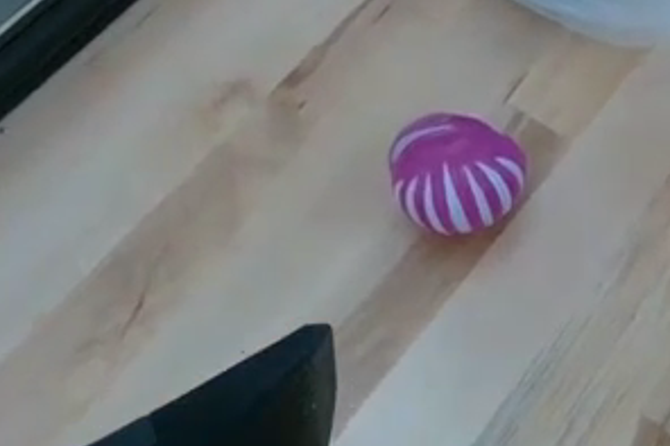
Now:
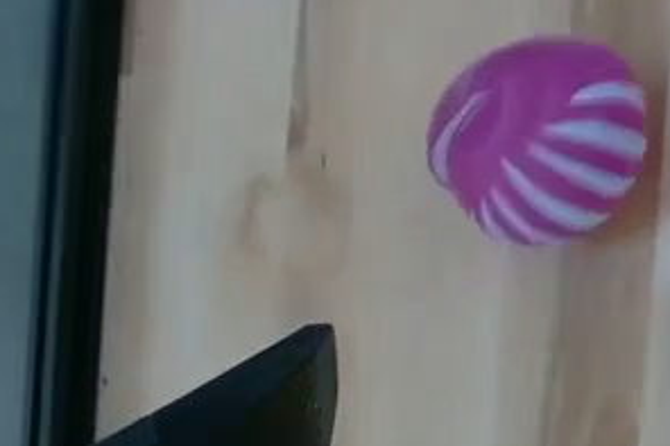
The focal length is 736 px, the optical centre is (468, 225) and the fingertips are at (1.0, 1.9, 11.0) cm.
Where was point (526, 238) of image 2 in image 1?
[424, 214]
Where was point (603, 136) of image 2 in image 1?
[500, 188]
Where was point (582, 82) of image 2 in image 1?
[506, 155]
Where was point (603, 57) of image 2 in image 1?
[519, 154]
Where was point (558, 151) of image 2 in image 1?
[476, 179]
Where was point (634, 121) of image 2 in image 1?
[515, 192]
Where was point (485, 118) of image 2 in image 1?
[446, 139]
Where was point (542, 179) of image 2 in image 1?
[458, 186]
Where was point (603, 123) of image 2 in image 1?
[504, 181]
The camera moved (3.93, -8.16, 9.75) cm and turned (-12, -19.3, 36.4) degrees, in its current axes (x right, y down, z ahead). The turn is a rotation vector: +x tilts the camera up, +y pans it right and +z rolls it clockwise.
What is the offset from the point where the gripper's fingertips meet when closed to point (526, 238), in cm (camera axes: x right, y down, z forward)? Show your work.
Match in image 1: (424, 214)
Lens distortion: small
Without the rotation = (424, 214) rotated by (12, 19.3, -36.4) degrees = (615, 14)
Disparity in y = 14 - 238 = -224 px
Pixels from centre = 14 - 225 = -211 px
Depth = (focal length · move down - pixels from centre · move ahead) / disparity = (736 · (-8.16) - (-211) · 9.75) / (-224) = (-6005.76 - (-2057.25)) / (-224) = -3948.51 / (-224) = 17.6 cm
Right of the camera = (x - centre x) · depth / focal length = (526 - 468) · 17.6 / 736 = 1.4 cm
Down from the camera = (y - centre y) · depth / focal length = (238 - 225) · 17.6 / 736 = 0.3 cm
From the fingertips = (right, down, depth) - fingertips = (1.4, 0.3, 17.6) - (1.0, 1.9, 11.0) = (0.4, -1.6, 6.6) cm
If I closed now, would that point be between the fingertips? no
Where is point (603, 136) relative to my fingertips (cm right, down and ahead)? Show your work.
Match in image 1: (500, 188)
Lens distortion: small
Without the rotation = (500, 188) rotated by (12, 19.3, -36.4) degrees = (667, -64)
Disparity in y = -64 - 136 = -200 px
Pixels from centre = -64 - 225 = -289 px
Depth = (focal length · move down - pixels from centre · move ahead) / disparity = (736 · (-8.16) - (-289) · 9.75) / (-200) = (-6005.76 - (-2817.75)) / (-200) = -3188.01 / (-200) = 15.9 cm
Right of the camera = (x - centre x) · depth / focal length = (603 - 468) · 15.9 / 736 = 2.9 cm
Down from the camera = (y - centre y) · depth / focal length = (136 - 225) · 15.9 / 736 = -1.9 cm
From the fingertips = (right, down, depth) - fingertips = (2.9, -1.9, 15.9) - (1.0, 1.9, 11.0) = (1.9, -3.8, 4.9) cm
If I closed now, would that point be between the fingertips? no
